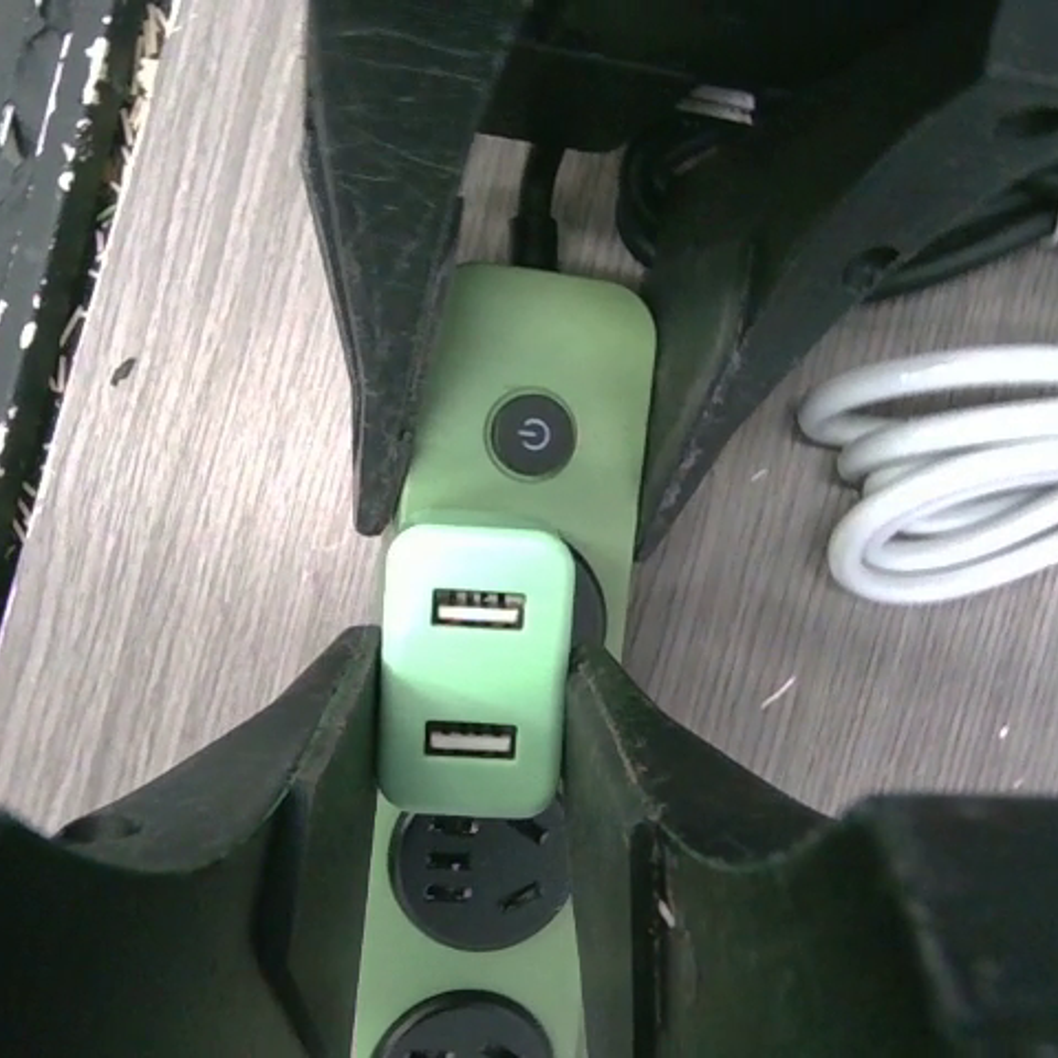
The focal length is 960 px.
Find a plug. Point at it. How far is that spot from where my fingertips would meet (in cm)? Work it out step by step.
Where the fingertips would meet: pixel (466, 656), depth ≈ 14.9 cm
Plug: pixel (463, 673), depth ≈ 12.9 cm
Ahead = object depth - fingertip depth = 12.9 - 14.9 = -2.0 cm
Right of the fingertips ≈ 0.0 cm
Down from the fingertips ≈ 0.0 cm
Total distance = √(ahead² + right² + down²) = √((-2.0)² + 0.0² + 0.0²) = 2.0 cm
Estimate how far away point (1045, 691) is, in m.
0.211
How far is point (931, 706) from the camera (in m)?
0.212
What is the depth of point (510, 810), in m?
0.130
